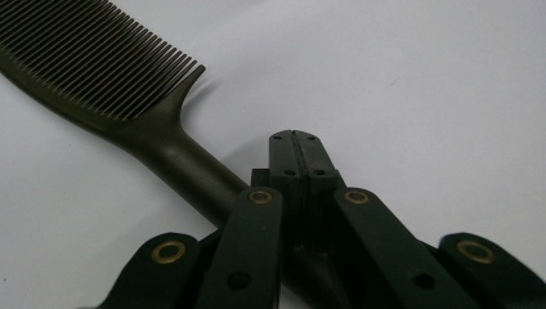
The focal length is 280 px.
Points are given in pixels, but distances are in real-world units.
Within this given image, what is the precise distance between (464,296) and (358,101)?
93 mm

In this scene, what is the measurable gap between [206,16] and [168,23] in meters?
0.018

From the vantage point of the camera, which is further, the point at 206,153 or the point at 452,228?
the point at 452,228

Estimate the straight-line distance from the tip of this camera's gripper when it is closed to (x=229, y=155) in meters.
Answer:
0.028

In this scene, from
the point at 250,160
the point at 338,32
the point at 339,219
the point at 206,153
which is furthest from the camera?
the point at 338,32

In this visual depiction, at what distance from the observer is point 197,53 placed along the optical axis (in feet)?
0.400

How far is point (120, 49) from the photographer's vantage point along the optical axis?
104 millimetres

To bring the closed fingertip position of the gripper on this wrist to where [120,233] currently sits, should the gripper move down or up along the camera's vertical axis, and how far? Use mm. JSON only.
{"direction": "down", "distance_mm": 22}

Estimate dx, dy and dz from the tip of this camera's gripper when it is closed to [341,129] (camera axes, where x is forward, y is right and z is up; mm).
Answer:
(9, 20, 17)

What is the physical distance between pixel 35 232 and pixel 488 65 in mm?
210

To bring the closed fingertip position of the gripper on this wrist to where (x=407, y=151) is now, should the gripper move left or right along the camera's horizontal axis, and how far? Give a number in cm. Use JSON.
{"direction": "right", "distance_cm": 4.9}

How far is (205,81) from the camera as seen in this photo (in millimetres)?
119

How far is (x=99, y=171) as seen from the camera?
0.339 feet

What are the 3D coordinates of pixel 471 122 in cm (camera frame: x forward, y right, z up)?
(13.0, 9.4, 1.5)

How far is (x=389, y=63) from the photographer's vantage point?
0.134m

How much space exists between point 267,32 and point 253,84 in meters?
0.028

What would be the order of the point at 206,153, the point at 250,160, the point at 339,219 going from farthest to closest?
1. the point at 250,160
2. the point at 206,153
3. the point at 339,219

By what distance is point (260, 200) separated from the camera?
0.231 feet

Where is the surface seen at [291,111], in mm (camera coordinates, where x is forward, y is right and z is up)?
(120, 9, 18)

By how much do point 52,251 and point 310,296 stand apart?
0.088 meters

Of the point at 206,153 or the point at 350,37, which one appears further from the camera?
the point at 350,37

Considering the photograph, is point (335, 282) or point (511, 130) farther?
point (511, 130)

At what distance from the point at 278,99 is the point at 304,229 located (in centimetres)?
6.2

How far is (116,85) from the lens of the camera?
9.6 centimetres

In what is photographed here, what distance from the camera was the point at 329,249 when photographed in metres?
0.077

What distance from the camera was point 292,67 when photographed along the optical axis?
0.126m

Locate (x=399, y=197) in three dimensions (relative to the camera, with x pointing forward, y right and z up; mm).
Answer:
(116, 54, -18)
